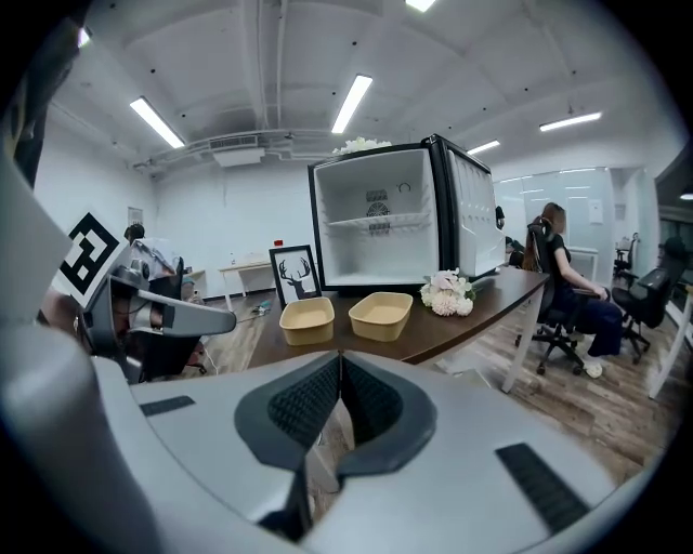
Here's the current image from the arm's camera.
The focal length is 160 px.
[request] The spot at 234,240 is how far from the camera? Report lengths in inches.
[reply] About 122.5 in.
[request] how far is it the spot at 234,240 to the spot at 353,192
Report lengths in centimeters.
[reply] About 341.1 cm.
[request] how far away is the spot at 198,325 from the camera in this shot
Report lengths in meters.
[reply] About 0.122 m.
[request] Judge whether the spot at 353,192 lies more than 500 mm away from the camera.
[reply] Yes.
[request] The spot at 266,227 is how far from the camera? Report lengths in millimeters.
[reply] About 3269 mm.
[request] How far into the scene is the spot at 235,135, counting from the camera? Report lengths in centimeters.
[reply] About 209.8 cm.
